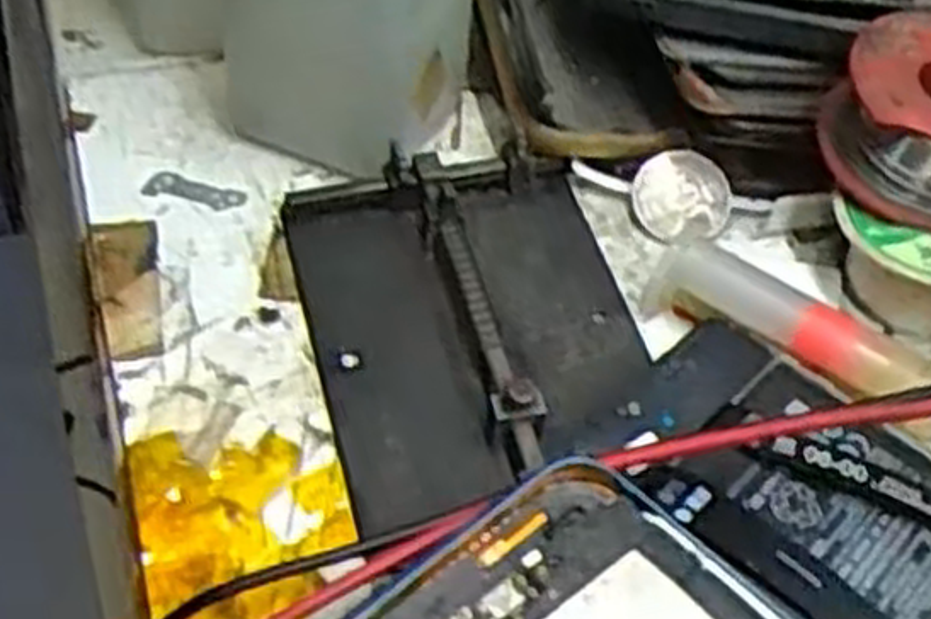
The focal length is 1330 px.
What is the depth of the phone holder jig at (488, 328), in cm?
32.8
